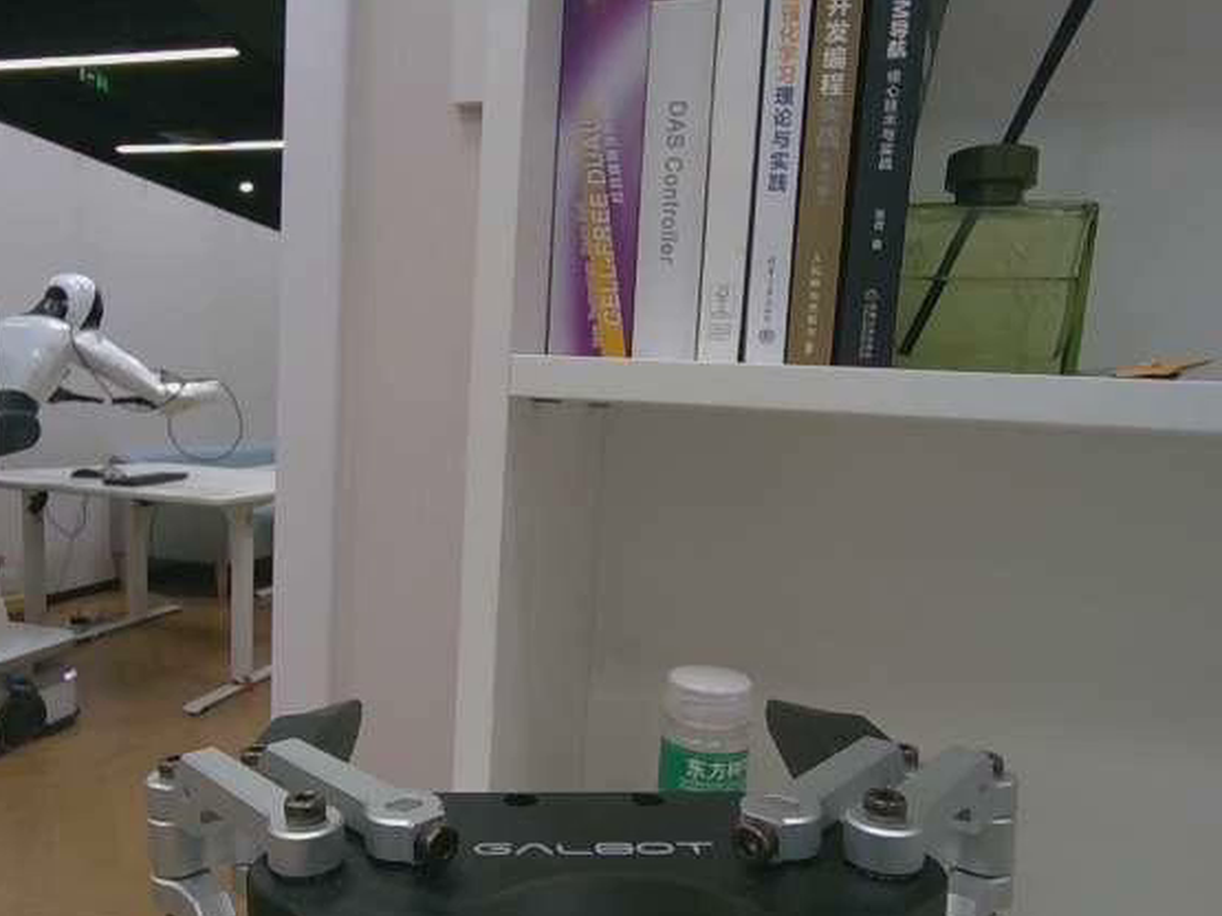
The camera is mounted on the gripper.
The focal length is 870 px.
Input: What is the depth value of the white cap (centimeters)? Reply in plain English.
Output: Looks like 38.8 centimeters.
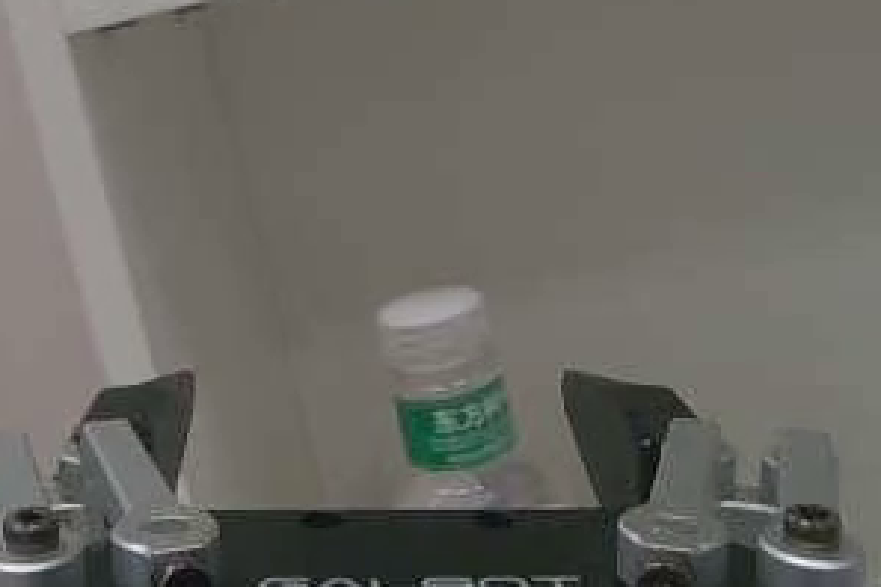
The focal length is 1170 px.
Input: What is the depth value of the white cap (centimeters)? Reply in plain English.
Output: Looks like 40.8 centimeters.
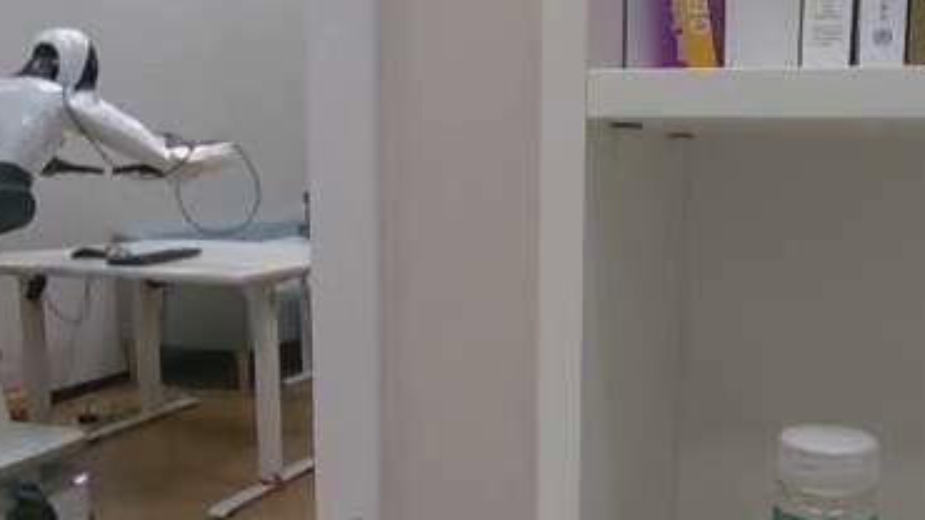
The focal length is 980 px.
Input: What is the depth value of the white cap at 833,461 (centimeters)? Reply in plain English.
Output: Looks like 38.0 centimeters.
